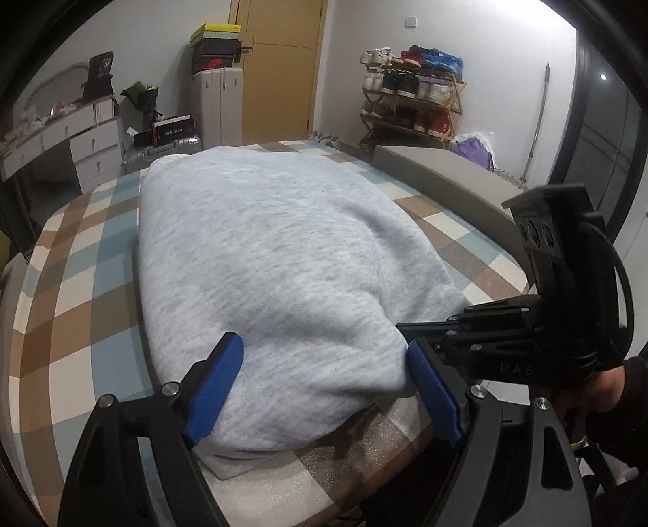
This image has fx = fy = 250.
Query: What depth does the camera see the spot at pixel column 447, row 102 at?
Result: Seen from the camera, the spot at pixel column 447, row 102 lies at a depth of 93.9 cm.
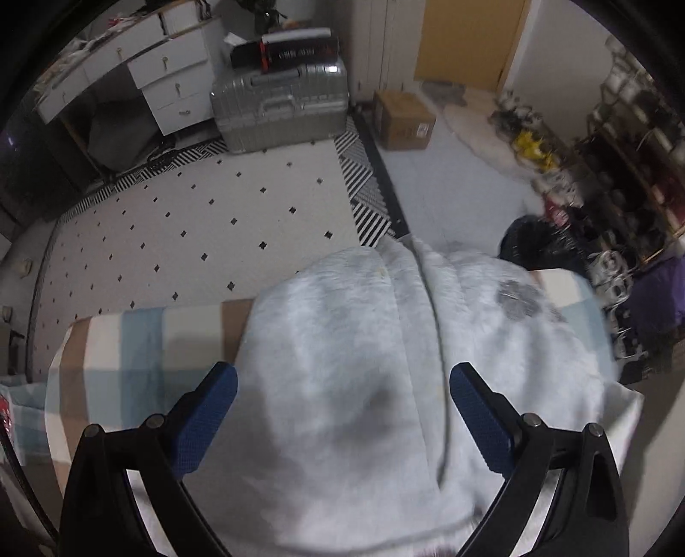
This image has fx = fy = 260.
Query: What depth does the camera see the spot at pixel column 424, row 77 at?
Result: Seen from the camera, the spot at pixel column 424, row 77 lies at a depth of 110.5 cm.
